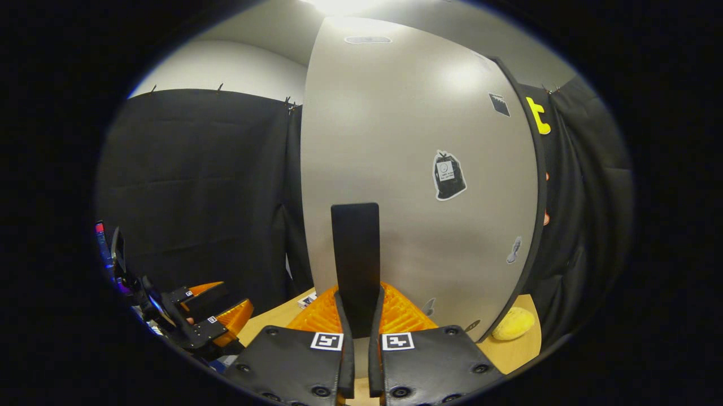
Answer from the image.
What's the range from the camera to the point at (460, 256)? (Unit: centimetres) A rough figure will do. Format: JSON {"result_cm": 15}
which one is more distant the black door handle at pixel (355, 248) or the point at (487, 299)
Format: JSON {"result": "point at (487, 299)"}
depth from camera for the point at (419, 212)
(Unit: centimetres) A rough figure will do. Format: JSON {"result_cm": 16}
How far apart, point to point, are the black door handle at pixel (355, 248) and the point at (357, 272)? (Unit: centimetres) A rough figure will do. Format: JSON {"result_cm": 2}
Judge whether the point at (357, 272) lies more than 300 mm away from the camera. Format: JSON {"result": false}
